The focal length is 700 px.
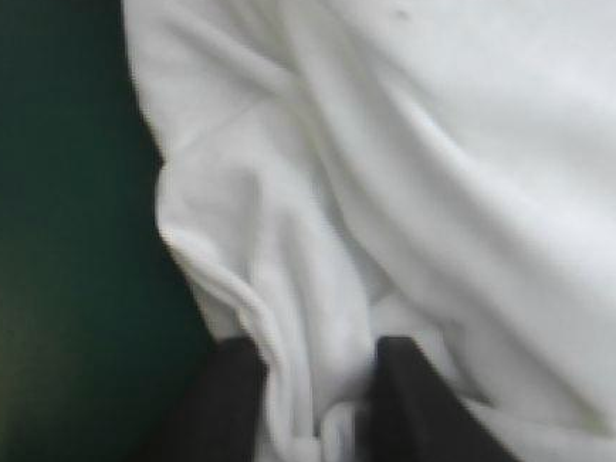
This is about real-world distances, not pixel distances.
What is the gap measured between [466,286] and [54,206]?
0.072 meters

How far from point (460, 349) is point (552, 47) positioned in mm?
48

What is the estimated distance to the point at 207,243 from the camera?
113 mm

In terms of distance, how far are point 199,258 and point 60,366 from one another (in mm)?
34

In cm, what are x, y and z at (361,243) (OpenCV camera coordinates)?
(0.8, 0.2, 11.0)

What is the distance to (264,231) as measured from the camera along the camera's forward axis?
11.0 cm

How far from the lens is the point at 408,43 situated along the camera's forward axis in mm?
100

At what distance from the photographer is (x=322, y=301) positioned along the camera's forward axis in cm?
10.9

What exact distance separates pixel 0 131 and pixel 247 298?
5.4 centimetres

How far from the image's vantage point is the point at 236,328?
11.6 centimetres

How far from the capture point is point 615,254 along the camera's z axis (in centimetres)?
10.3

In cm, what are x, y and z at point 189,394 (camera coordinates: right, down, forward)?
(-1.6, 2.2, 9.6)

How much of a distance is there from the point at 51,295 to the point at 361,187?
5.9 cm

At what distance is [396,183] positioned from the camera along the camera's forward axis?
10.4 centimetres

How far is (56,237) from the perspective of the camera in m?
0.125

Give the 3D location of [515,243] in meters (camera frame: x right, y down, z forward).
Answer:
(0.030, 0.002, 0.102)

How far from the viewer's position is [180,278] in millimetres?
125

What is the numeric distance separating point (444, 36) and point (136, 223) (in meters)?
0.062
